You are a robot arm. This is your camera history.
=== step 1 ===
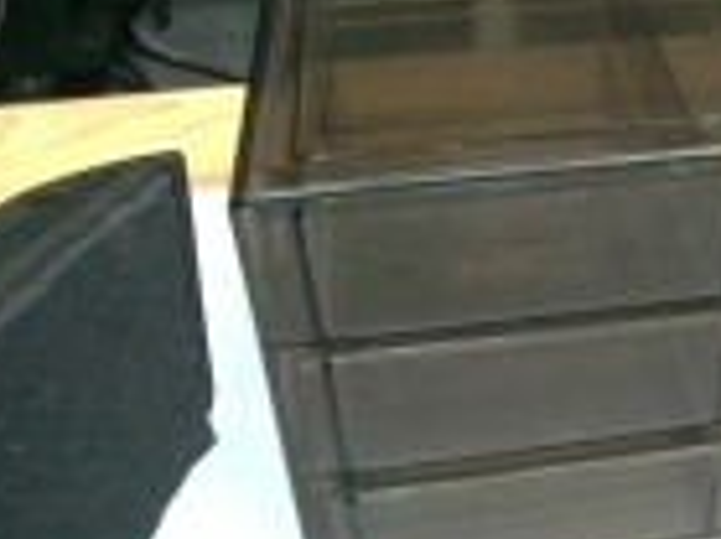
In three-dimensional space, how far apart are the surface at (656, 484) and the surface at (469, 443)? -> about 4.2 centimeters
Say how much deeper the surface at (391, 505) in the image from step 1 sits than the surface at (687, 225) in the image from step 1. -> about 4.0 centimeters
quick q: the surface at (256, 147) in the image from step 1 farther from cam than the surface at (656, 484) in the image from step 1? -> no
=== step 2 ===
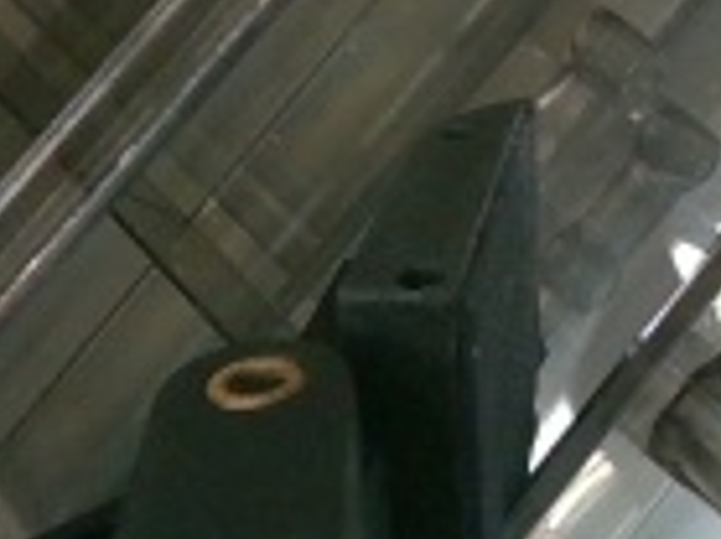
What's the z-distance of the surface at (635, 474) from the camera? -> about 9.2 centimeters
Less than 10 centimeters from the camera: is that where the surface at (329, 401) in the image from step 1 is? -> no
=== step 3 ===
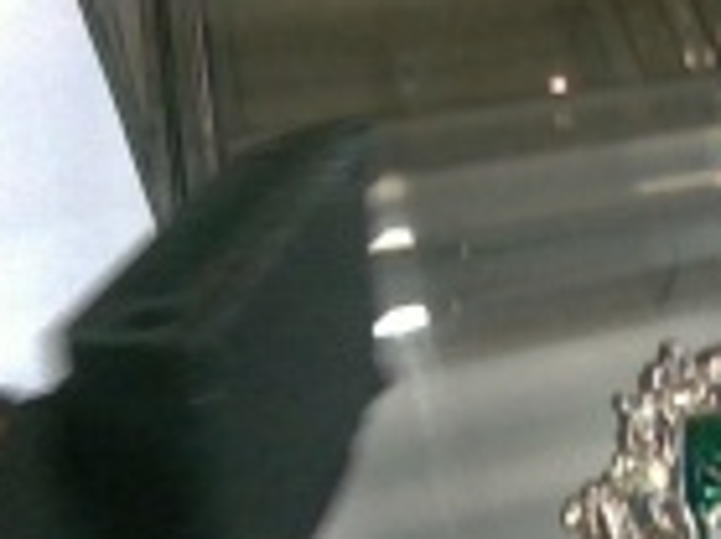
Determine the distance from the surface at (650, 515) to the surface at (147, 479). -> about 6.0 centimeters
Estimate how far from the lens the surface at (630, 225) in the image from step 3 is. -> about 18.3 centimeters
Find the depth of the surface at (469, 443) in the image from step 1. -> about 22.0 centimeters
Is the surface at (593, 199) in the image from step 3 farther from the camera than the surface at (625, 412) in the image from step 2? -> yes
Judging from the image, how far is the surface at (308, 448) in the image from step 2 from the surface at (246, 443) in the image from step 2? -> about 0.4 centimeters
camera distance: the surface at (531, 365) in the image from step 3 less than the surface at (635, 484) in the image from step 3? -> no
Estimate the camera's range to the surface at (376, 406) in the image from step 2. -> about 7.7 centimeters
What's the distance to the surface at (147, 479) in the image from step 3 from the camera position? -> about 7.4 centimeters
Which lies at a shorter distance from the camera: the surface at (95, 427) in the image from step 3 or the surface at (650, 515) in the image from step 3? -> the surface at (95, 427) in the image from step 3
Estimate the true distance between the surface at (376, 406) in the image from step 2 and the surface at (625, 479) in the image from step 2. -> about 2.6 centimeters
